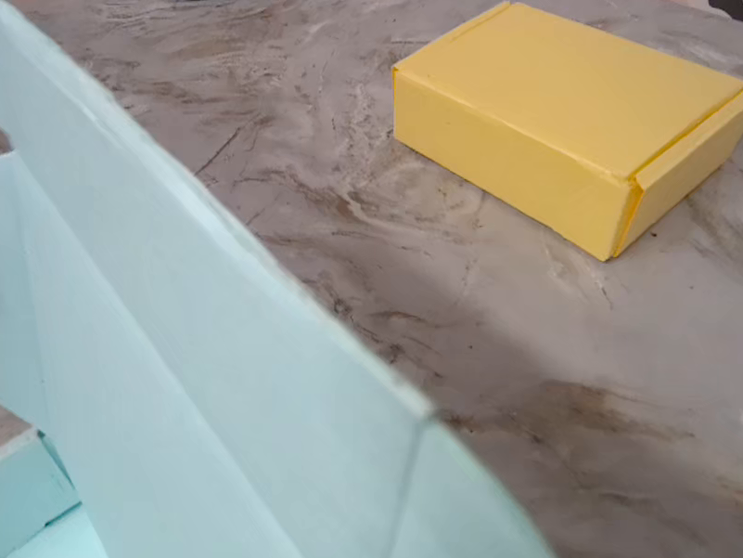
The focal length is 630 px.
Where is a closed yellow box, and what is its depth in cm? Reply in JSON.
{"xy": [569, 116], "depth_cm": 30.3}
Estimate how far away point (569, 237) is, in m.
0.307
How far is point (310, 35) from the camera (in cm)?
49.1
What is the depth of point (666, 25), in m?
0.433
